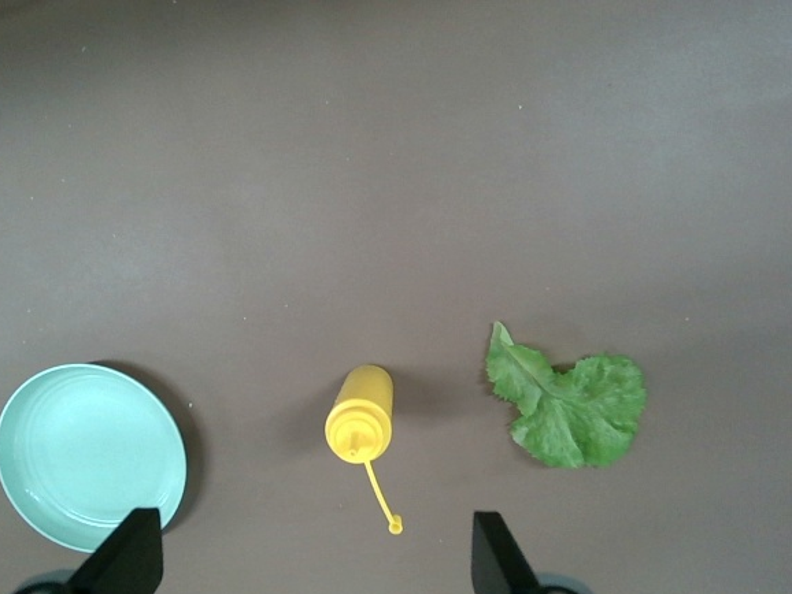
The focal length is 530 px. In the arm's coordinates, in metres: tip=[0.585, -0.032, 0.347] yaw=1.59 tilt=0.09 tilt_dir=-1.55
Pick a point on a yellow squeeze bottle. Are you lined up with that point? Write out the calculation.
Yellow squeeze bottle: pixel (361, 416)
Going straight down, the gripper lands at: (376, 350)
Gap right in the picture ≈ -0.004 m
Gap up in the picture ≈ -0.024 m
Picture right, in the arm's axes = (cos(yaw), sin(yaw)) = (cos(1.59), sin(1.59)) = (-0.019, 1.000)
Picture up, in the arm's axes = (-sin(yaw), cos(yaw)) = (-1.000, -0.019)
Move = gap right · picture right + gap up · picture up = -0.004 · (-0.019, 1.000) + (-0.024) · (-1.000, -0.019) = (0.024, -0.004) m
Goal = tip + move = (0.585, -0.032) + (0.024, -0.004) = (0.609, -0.036) m
Distance to move = √(0.024² + (-0.004)²) = 0.024 m
Lined up (within 0.02 m)? 0.024 ≥ 0.02, so no
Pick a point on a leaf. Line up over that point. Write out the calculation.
Leaf: pixel (580, 414)
Going straight down, the gripper lands at: (376, 350)
Gap right in the picture ≈ 0.190 m
Gap up in the picture ≈ -0.060 m
Picture right, in the arm's axes = (cos(yaw), sin(yaw)) = (cos(1.59), sin(1.59)) = (-0.019, 1.000)
Picture up, in the arm's axes = (-sin(yaw), cos(yaw)) = (-1.000, -0.019)
Move = gap right · picture right + gap up · picture up = 0.190 · (-0.019, 1.000) + (-0.060) · (-1.000, -0.019) = (0.056, 0.191) m
Goal = tip + move = (0.585, -0.032) + (0.056, 0.191) = (0.641, 0.159) m
Distance to move = √(0.056² + 0.191²) = 0.199 m
Lined up already (within 0.02 m)? 0.199 ≥ 0.02, so no
